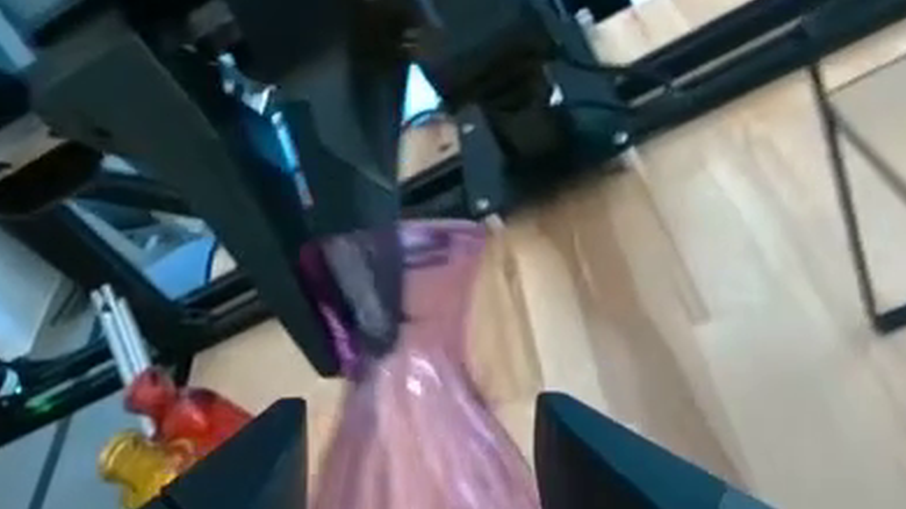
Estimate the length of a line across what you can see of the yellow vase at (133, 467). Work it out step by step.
Actual size ≈ 3.3 cm
Edges: (110, 482), (161, 450)
Size in the image = √((161 - 110)² + (482 - 450)²) = 60 px
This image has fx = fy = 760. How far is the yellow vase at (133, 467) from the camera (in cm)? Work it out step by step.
Depth = focal length × actual size / size in the image = 760 × 3.3 / 60 = 41.8 cm
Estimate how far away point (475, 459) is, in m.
0.137
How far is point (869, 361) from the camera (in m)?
0.355
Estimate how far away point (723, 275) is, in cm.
43.1
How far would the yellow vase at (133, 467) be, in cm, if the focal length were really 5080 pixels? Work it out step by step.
Depth = focal length × actual size / size in the image = 5080 × 3.3 / 60 = 279.4 cm
